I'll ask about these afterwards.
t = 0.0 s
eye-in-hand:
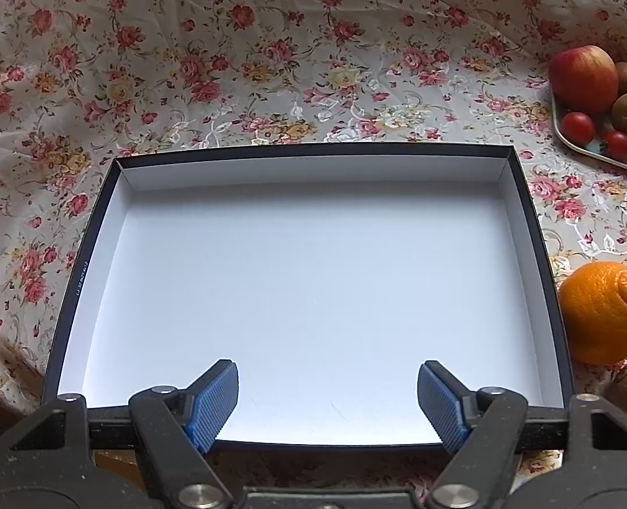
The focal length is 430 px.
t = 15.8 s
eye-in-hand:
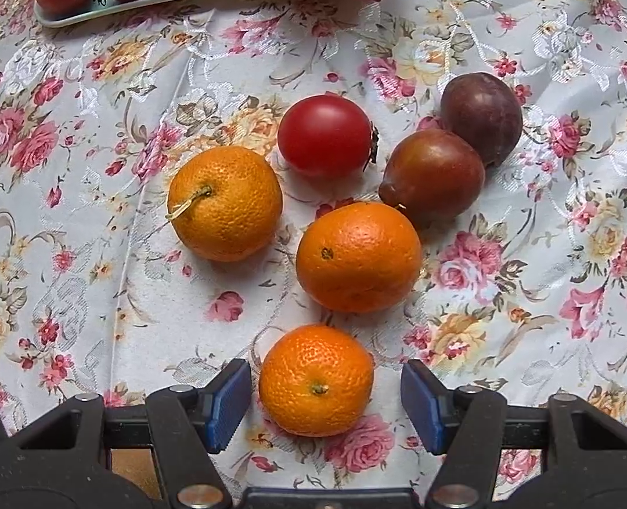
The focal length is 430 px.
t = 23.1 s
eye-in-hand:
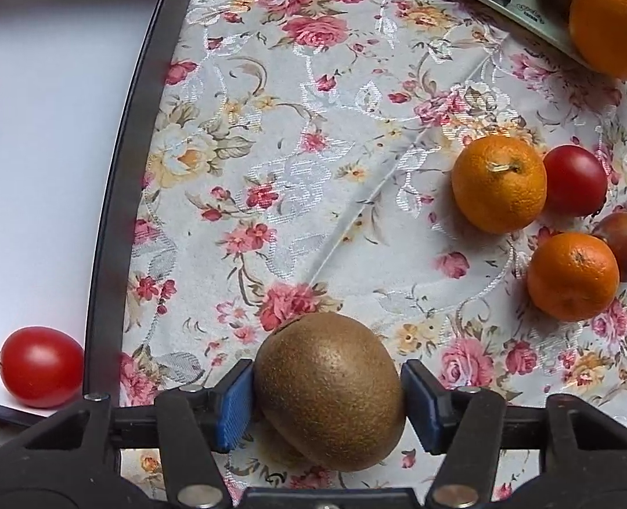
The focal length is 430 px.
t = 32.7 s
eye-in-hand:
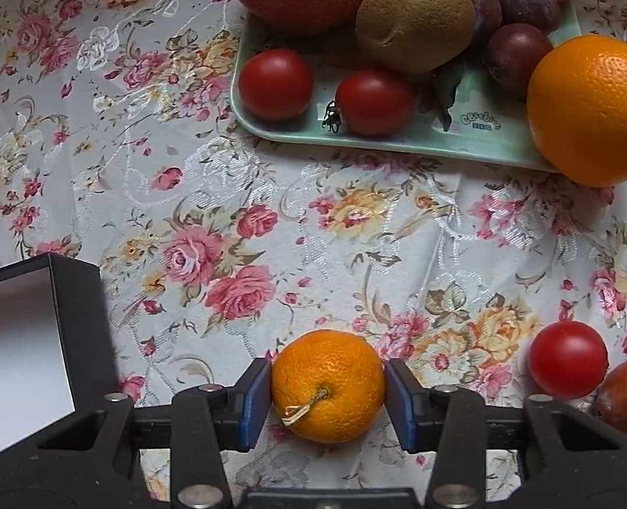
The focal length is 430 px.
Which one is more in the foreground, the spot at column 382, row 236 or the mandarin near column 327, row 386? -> mandarin near column 327, row 386
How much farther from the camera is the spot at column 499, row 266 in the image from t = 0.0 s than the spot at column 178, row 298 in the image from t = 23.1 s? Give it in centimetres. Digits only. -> 12.4
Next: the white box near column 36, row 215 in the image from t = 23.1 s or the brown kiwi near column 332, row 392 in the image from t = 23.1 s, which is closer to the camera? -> brown kiwi
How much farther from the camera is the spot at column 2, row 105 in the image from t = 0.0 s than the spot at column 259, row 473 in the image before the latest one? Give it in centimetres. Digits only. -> 14.8
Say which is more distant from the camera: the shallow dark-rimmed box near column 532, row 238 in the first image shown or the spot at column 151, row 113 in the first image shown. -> spot at column 151, row 113 in the first image shown
